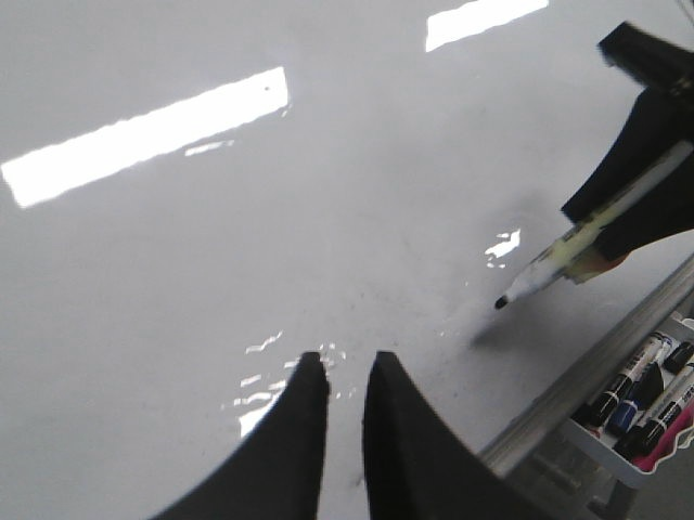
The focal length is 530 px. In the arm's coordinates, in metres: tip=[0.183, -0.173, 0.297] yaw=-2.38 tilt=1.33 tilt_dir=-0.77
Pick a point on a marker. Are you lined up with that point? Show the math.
Marker: pixel (548, 268)
Spot straight below the gripper: (345, 390)
Offset right in the picture ≈ 0.092 m
Offset up in the picture ≈ 0.136 m
Picture right, in the arm's axes = (cos(yaw), sin(yaw)) = (cos(-2.38), sin(-2.38)) = (-0.724, -0.690)
Picture up, in the arm's axes = (-sin(yaw), cos(yaw)) = (0.690, -0.724)
Move = offset right × picture right + offset up × picture up = 0.092 × (-0.724, -0.690) + 0.136 × (0.690, -0.724) = (0.027, -0.162) m
Target = tip + move = (0.183, -0.173) + (0.027, -0.162) = (0.210, -0.335) m
Length of the move = √(0.027² + (-0.162)²) = 0.164 m
Lined up (within 0.02 m)? 0.164 ≥ 0.02, so no
